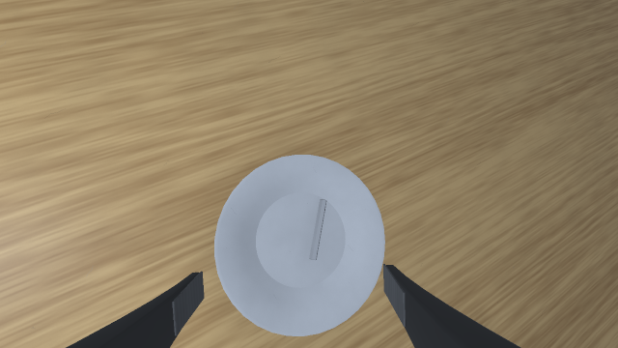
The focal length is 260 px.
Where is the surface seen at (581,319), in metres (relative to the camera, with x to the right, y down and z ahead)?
(0.359, 0.191, 0.344)

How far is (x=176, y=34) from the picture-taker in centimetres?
25.7

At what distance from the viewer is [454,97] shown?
0.343 m

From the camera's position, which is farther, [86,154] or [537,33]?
[537,33]

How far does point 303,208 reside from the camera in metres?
0.260

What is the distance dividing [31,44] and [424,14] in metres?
0.425

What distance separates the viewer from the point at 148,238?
8.79 inches

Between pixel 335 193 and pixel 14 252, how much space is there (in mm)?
263

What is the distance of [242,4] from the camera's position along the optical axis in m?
0.281

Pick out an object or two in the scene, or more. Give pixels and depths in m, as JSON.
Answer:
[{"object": "plate", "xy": [283, 240], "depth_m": 0.250}]

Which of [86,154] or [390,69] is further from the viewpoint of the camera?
[390,69]

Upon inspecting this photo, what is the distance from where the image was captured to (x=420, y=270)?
290 mm

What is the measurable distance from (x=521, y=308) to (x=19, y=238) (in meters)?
0.510

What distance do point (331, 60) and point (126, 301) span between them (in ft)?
1.000

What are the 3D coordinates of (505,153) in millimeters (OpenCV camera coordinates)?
(265, -28, 353)

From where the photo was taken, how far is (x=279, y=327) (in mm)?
222

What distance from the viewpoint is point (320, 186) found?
0.264 metres
